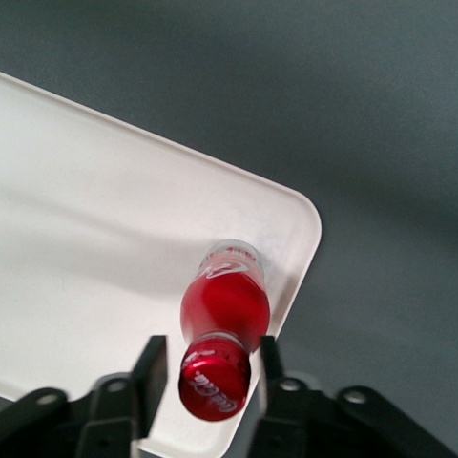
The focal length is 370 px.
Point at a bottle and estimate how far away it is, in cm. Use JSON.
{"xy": [224, 317], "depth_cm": 18.1}
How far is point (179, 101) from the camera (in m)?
0.303
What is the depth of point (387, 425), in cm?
8.8
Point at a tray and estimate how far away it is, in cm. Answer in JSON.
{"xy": [70, 221], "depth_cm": 31.7}
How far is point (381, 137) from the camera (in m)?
0.303
